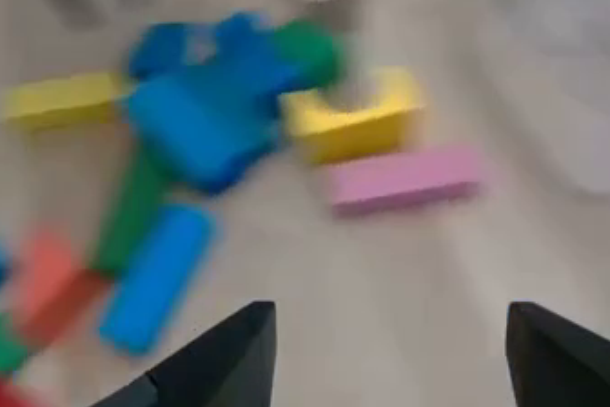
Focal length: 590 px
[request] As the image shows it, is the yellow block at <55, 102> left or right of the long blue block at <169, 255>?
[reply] left
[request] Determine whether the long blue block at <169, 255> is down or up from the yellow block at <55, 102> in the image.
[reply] down
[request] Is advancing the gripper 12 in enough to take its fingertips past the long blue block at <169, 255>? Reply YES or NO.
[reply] YES
